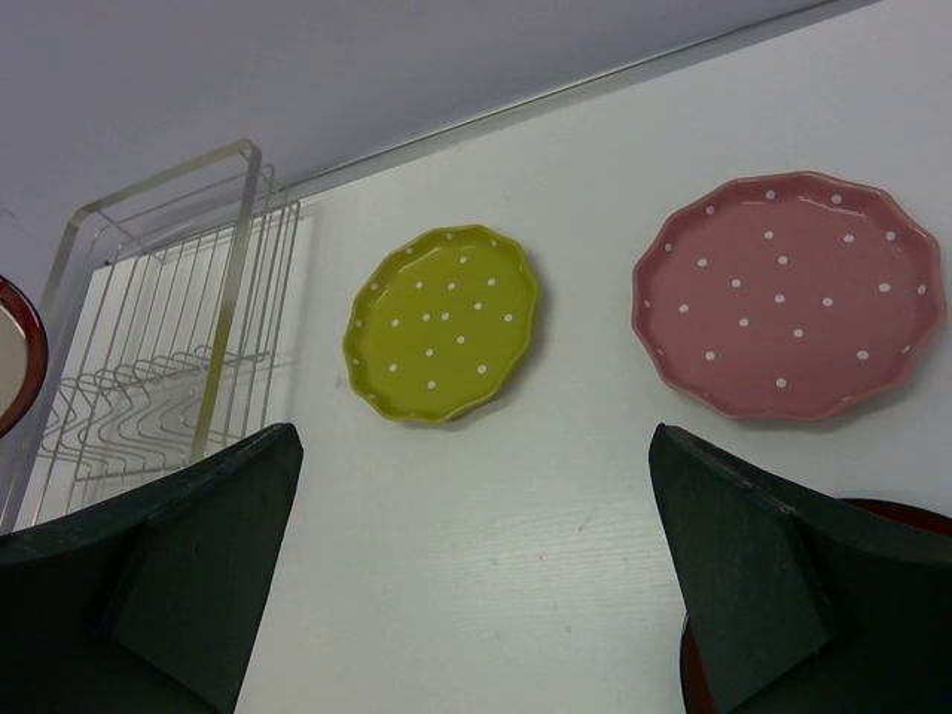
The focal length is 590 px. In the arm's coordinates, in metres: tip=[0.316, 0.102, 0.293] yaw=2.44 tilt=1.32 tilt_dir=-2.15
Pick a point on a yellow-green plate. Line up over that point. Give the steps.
Yellow-green plate: at (442, 323)
Spot straight below the gripper: (662, 556)
Error right in the image ≈ -0.166 m
Error up in the image ≈ 0.208 m
Image right, in the arm's axes = (cos(yaw), sin(yaw)) = (cos(2.44), sin(2.44)) = (-0.764, 0.645)
Image up, in the arm's axes = (-sin(yaw), cos(yaw)) = (-0.645, -0.764)
Move = error right × image right + error up × image up = -0.166 × (-0.764, 0.645) + 0.208 × (-0.645, -0.764) = (-0.007, -0.266) m
Target = tip + move = (0.316, 0.102) + (-0.007, -0.266) = (0.309, -0.164) m
Length of the move = √((-0.007)² + (-0.266)²) = 0.266 m
Lined up before moving (within 0.02 m)? 0.266 ≥ 0.02, so no
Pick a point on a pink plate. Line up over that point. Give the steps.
Pink plate: at (789, 298)
Spot straight below the gripper: (662, 556)
Error right in the image ≈ 0.110 m
Error up in the image ≈ 0.167 m
Image right, in the arm's axes = (cos(yaw), sin(yaw)) = (cos(2.44), sin(2.44)) = (-0.764, 0.645)
Image up, in the arm's axes = (-sin(yaw), cos(yaw)) = (-0.645, -0.764)
Move = error right × image right + error up × image up = 0.110 × (-0.764, 0.645) + 0.167 × (-0.645, -0.764) = (-0.192, -0.057) m
Target = tip + move = (0.316, 0.102) + (-0.192, -0.057) = (0.124, 0.045) m
Length of the move = √((-0.192)² + (-0.057)²) = 0.200 m
Lined up before moving (within 0.02 m)? 0.200 ≥ 0.02, so no
